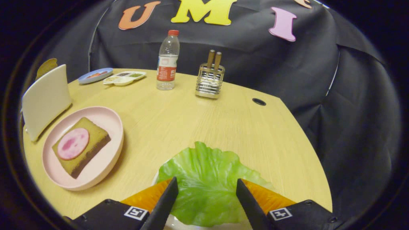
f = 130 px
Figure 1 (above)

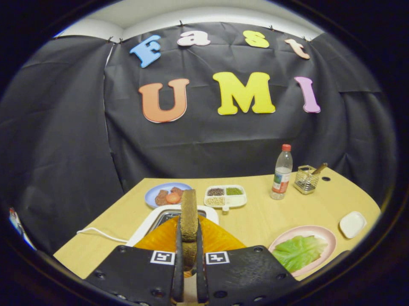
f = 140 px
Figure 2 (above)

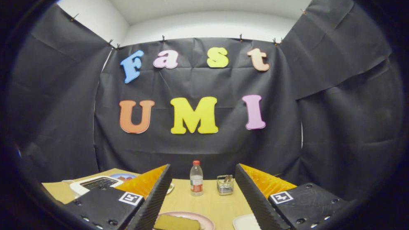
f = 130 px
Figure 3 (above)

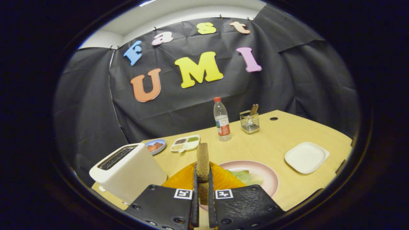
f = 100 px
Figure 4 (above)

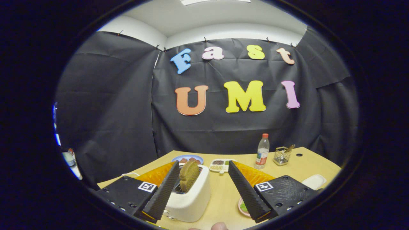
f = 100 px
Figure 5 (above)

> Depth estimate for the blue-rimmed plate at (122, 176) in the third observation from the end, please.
62.7 centimetres
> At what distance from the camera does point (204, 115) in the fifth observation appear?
89.3 centimetres
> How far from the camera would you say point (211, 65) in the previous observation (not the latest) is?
75.3 centimetres
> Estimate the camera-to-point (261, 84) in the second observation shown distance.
68.7 centimetres
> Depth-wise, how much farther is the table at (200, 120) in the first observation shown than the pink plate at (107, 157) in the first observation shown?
14.3 centimetres
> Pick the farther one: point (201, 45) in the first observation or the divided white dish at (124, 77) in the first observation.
Point (201, 45) in the first observation
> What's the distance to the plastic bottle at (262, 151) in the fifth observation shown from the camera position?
44.4 centimetres
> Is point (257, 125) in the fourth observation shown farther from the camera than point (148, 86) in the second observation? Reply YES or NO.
NO
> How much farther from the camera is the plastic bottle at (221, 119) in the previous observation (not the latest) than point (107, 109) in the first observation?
22.9 centimetres
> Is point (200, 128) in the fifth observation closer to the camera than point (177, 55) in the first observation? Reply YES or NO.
NO
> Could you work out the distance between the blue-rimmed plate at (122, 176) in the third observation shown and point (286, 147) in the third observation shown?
120.0 centimetres
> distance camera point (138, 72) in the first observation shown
54.3 centimetres
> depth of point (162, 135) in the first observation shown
23.0 centimetres
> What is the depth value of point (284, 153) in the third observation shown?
88.8 centimetres
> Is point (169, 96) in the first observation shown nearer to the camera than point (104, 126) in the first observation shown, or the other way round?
Point (104, 126) in the first observation shown
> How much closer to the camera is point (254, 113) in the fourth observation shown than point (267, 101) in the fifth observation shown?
34.3 centimetres
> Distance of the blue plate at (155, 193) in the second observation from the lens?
52.9 centimetres
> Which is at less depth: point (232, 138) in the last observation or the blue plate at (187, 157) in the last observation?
The blue plate at (187, 157) in the last observation
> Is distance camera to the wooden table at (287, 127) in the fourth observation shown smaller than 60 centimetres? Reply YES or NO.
YES
